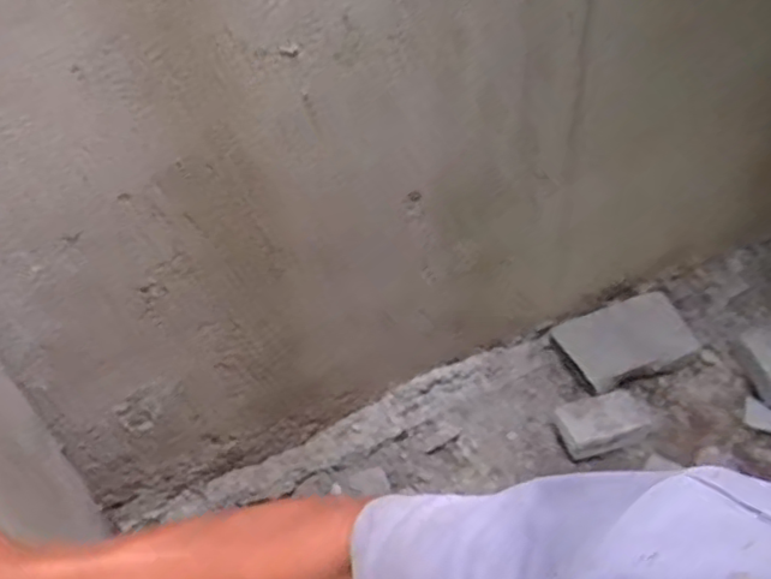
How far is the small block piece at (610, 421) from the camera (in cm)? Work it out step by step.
Edges: (559, 437), (651, 409)
Real size ≈ 22.1 cm
Size in the image = √((651 − 559)² + (437 − 409)²) = 96 px
Focal length ≈ 750 px
Depth = focal length × real size / size in the image = 750 × 22.1 / 96 = 172.7 cm
